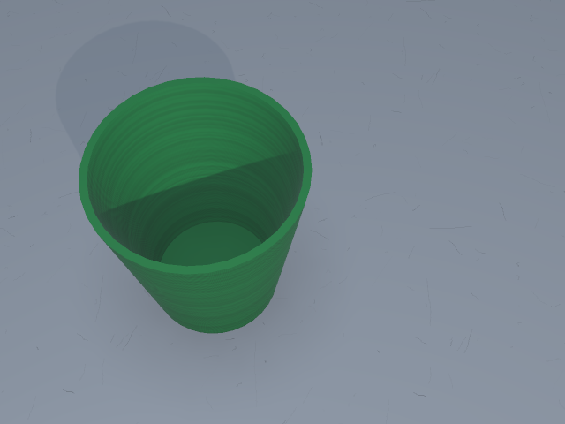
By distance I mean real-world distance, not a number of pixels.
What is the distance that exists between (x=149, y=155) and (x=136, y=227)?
0.03 m

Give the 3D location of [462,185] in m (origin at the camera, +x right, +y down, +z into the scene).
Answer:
(0.092, -0.014, 0.369)

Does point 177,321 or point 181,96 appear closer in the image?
point 181,96

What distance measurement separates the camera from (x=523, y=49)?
1.356ft

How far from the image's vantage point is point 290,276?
0.34m

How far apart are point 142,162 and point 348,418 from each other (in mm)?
141

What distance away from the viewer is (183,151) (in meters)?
0.31

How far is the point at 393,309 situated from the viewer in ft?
1.10

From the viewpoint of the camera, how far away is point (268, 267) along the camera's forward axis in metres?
0.27

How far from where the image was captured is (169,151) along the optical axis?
0.31 m

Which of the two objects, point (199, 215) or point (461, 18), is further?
point (461, 18)

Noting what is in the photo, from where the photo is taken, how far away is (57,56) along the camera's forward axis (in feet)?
1.34

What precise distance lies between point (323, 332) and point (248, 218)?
0.06m

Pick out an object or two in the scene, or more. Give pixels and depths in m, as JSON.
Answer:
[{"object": "cup", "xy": [199, 196], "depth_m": 0.336}]

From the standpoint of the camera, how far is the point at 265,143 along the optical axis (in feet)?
0.96

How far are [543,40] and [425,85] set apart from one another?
7.9 centimetres

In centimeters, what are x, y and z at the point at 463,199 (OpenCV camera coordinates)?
(9.2, -0.7, 36.5)
